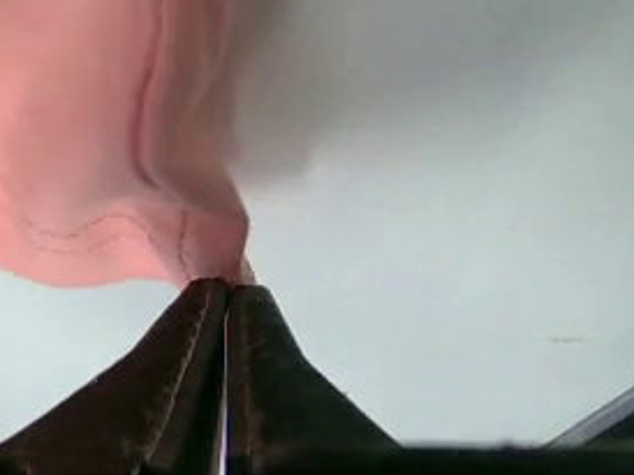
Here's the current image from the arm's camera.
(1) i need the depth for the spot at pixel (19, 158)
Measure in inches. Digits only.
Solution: 6
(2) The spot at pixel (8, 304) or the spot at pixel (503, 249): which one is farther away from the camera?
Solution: spot at pixel (8, 304)
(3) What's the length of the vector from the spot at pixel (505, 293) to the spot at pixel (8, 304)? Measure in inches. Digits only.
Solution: 5
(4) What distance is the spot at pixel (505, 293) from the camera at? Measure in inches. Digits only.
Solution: 9
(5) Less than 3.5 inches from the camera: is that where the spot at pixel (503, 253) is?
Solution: No
